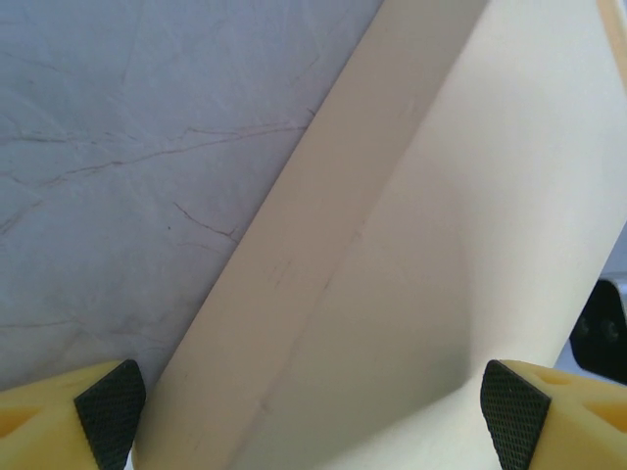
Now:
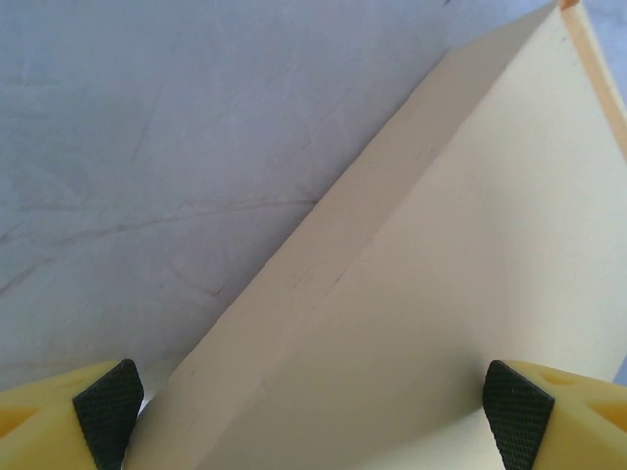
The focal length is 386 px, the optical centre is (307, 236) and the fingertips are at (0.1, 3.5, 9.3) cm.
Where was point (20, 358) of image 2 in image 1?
[19, 319]
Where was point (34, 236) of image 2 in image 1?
[17, 174]
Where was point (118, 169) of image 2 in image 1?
[106, 91]
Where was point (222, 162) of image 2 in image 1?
[225, 81]
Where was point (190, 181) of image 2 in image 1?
[191, 105]
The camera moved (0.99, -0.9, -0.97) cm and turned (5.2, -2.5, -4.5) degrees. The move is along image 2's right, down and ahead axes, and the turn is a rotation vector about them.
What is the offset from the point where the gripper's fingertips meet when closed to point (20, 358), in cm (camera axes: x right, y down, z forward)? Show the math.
Match in image 1: (19, 319)
Lens distortion: small
Without the rotation = (19, 319) rotated by (-5.2, 2.5, 4.5) degrees = (32, 331)
Parallax in y = 331 − 358 = -27 px
Pixels from centre = 331 − 236 = 95 px
Depth = (focal length × move down − pixels from centre × move ahead) / parallax = (386 × (-0.9) − 95 × (-0.97)) / (-27) = (-347.4 − (-92.15)) / (-27) = -255.25 / (-27) = 9.5 cm
Right of the camera = (x − centre x) × depth / focal length = (20 − 307) × 9.5 / 386 = -7.1 cm
Down from the camera = (y − centre y) × depth / focal length = (358 − 236) × 9.5 / 386 = 3.0 cm
From the fingertips = (right, down, depth) − fingertips = (-7.1, 3.0, 9.5) − (0.1, 3.5, 9.3) = (-7.2, -0.5, 0.2) cm
Between the fingers? no
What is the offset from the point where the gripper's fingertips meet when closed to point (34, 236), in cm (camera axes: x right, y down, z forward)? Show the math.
Match in image 1: (17, 174)
Lens distortion: small
Without the rotation = (17, 174) rotated by (-5.2, 2.5, 4.5) degrees = (50, 190)
Parallax in y = 190 − 236 = -46 px
Pixels from centre = 190 − 236 = -46 px
Depth = (focal length × move down − pixels from centre × move ahead) / parallax = (386 × (-0.9) − (-46) × (-0.97)) / (-46) = (-347.4 − 44.62) / (-46) = -392.02 / (-46) = 8.5 cm
Right of the camera = (x − centre x) × depth / focal length = (34 − 307) × 8.5 / 386 = -6.0 cm
Down from the camera = (y − centre y) × depth / focal length = (236 − 236) × 8.5 / 386 = 0.0 cm
From the fingertips = (right, down, depth) − fingertips = (-6.0, 0.0, 8.5) − (0.1, 3.5, 9.3) = (-6.1, -3.5, -0.8) cm
Between the fingers? no
